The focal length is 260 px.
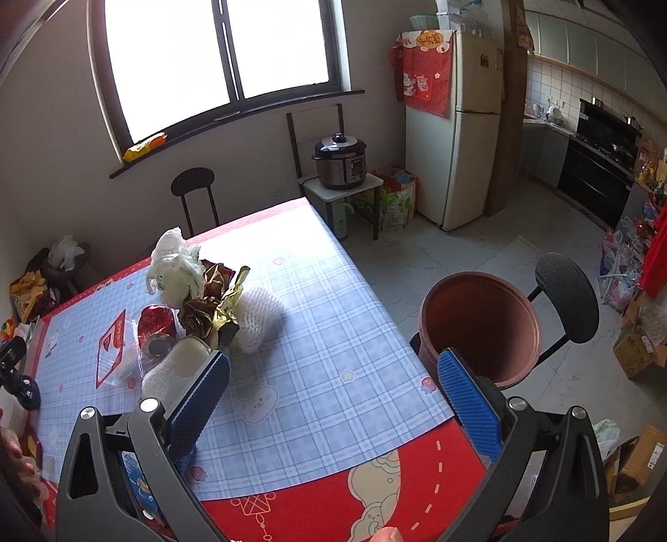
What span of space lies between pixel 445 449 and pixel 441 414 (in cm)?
5.1

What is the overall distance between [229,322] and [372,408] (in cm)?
22.1

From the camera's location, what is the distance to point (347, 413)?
0.31 meters

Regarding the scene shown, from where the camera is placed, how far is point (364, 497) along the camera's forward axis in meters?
0.23

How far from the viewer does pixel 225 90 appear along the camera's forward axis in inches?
43.09

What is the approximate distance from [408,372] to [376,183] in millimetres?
1255

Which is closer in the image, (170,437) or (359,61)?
(170,437)

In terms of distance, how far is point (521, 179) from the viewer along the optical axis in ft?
7.13

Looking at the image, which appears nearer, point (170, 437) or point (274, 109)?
point (170, 437)

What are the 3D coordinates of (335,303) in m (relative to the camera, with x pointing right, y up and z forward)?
(0.006, -0.045, 0.442)

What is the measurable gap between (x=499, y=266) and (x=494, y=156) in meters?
0.79

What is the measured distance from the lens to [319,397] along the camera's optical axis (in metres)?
0.33

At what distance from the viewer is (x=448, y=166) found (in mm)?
1360

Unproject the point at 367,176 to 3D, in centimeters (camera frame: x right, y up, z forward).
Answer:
(20.9, 58.8, 141.5)

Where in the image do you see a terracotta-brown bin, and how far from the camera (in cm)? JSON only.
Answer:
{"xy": [478, 325], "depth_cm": 53.6}

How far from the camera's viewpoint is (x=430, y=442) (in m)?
0.26

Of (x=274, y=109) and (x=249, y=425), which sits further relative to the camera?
(x=274, y=109)

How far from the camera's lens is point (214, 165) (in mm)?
1228
